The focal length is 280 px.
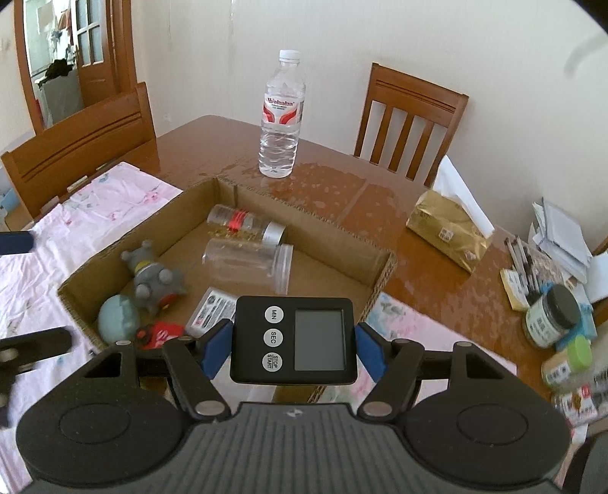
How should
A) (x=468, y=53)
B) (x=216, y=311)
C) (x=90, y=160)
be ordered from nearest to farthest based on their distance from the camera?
(x=216, y=311) < (x=90, y=160) < (x=468, y=53)

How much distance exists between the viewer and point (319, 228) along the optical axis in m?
0.31

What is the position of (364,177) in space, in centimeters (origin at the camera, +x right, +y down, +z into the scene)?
(13.0, -15.9, 50.7)

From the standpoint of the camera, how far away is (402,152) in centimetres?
102.1

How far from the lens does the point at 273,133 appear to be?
1.357 feet

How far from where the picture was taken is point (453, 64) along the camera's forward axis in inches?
28.42

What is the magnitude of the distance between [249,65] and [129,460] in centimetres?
147.9

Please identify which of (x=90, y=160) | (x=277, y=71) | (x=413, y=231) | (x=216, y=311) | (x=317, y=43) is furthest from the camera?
(x=317, y=43)

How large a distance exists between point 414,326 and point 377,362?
23.4cm

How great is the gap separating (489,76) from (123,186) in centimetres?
116.6

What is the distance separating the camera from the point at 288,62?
0.34 m

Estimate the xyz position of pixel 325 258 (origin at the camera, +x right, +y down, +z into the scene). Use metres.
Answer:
(0.035, -0.003, 0.336)

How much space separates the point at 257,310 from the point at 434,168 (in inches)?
42.35

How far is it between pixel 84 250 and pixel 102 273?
0.13 metres

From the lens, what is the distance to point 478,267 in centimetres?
38.3

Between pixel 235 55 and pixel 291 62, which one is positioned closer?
pixel 291 62

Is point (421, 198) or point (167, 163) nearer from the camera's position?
point (421, 198)

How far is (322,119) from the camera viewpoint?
1.16 m

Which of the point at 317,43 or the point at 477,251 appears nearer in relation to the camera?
the point at 477,251

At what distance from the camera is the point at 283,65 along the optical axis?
1.122ft

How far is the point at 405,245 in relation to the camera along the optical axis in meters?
0.40

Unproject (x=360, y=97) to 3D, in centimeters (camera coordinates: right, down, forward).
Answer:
(26.6, -67.7, 101.0)

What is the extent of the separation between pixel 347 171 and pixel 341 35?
2.657ft
